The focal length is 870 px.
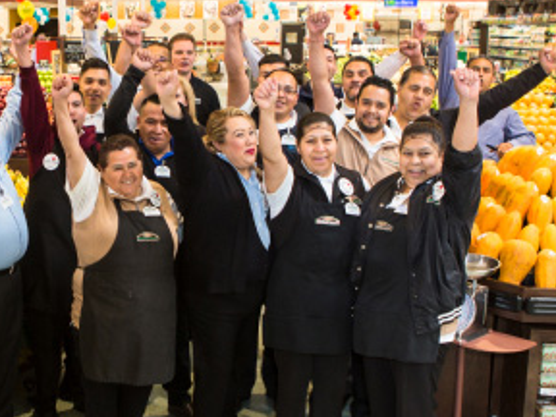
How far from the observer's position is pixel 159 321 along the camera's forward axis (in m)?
3.48

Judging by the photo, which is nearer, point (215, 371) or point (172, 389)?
point (215, 371)

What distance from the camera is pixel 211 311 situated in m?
3.55

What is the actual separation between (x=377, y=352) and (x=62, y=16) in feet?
35.1

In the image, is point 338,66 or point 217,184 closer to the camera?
point 217,184

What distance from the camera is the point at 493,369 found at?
4.40 meters

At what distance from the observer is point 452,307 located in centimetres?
342

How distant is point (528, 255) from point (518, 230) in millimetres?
220

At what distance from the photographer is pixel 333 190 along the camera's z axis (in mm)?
3435

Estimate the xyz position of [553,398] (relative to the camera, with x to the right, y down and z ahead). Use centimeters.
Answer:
(120, 83, 407)

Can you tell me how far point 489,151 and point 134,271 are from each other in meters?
3.28

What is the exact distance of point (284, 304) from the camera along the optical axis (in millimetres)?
3446

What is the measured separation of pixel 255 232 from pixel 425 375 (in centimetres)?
84

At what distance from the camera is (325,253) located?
3.41m

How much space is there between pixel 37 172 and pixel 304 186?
4.18 ft

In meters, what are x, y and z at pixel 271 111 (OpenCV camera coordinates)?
(-0.03, -0.37, 3.25)

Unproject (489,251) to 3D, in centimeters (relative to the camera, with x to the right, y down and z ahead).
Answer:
(95, 19, 413)

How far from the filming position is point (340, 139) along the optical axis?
4346 mm

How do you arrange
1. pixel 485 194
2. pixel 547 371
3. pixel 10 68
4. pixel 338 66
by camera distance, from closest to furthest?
pixel 547 371 < pixel 485 194 < pixel 10 68 < pixel 338 66

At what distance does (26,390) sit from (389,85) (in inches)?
96.7

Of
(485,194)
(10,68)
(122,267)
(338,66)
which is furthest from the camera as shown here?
(338,66)

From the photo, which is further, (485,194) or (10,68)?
(10,68)

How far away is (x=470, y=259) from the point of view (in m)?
3.90
